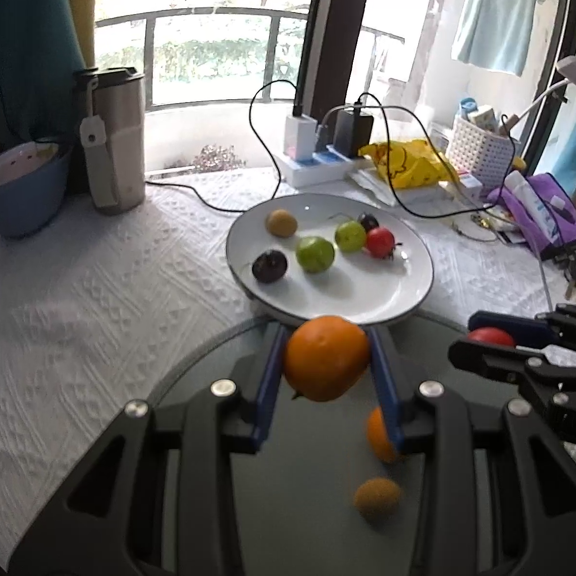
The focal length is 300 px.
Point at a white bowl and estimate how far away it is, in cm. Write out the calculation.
Pixel: (365, 290)
Edge pixels: (226, 256), (432, 261)
Size in pixels = sqrt((432 - 226)**2 + (261 - 256)**2) = 206 px
Real size ~ 17.4 cm
Distance from the camera = focal length * real size / size in pixels = 300 * 17.4 / 206 = 25.3 cm
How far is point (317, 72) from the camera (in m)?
0.41
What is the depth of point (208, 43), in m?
1.33
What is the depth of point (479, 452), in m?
0.14
